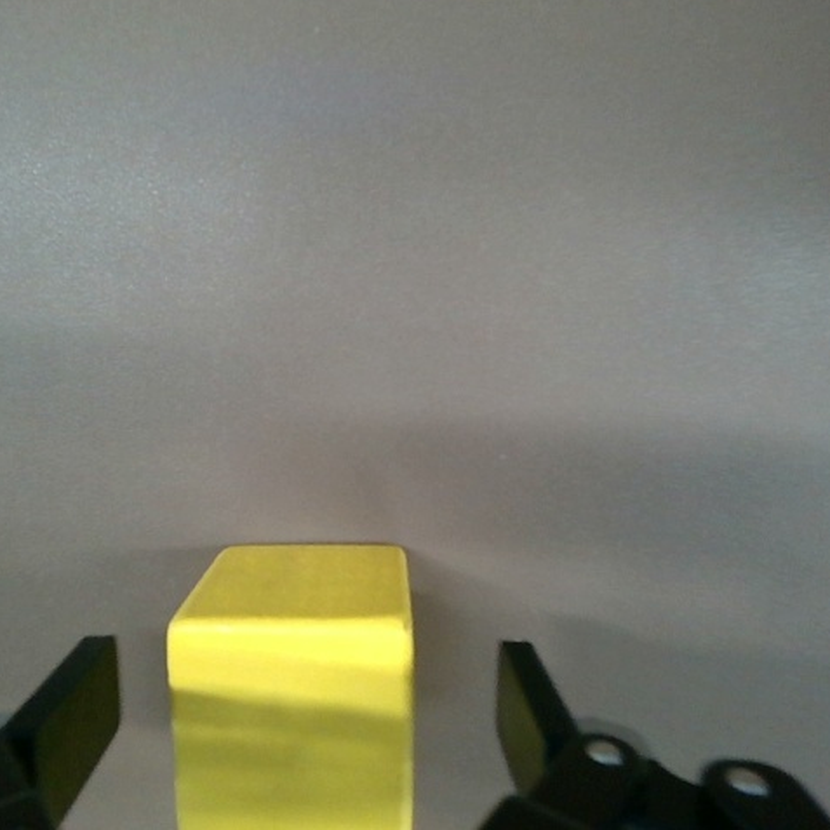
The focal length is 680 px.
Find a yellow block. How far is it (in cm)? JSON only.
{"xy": [291, 639], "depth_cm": 13.6}
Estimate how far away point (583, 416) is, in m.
0.175
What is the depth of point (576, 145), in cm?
16.7
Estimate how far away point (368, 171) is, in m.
0.170
